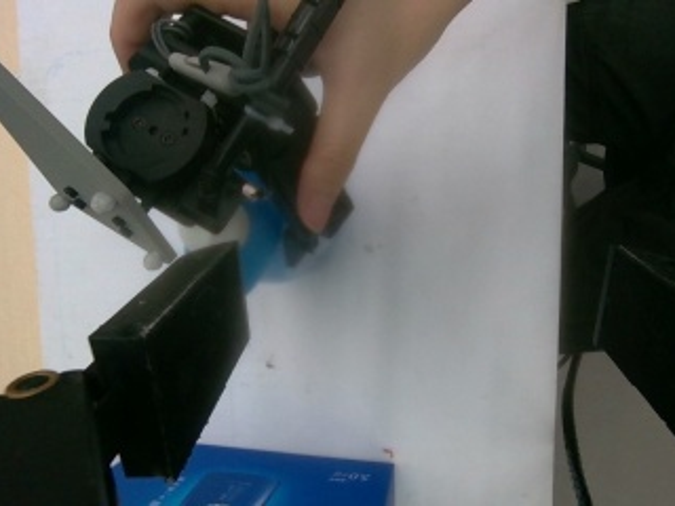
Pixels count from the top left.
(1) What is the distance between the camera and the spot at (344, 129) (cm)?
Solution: I'd estimate 19.4 cm.
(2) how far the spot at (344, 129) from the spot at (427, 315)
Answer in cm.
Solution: Best guess: 24.3 cm.
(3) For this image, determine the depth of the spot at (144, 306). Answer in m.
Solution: Approximately 0.075 m.
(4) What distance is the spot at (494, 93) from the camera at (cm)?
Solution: Approximately 37.0 cm.
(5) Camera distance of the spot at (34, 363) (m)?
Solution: Somewhere near 0.506 m.
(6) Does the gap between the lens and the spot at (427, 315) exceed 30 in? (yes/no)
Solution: no
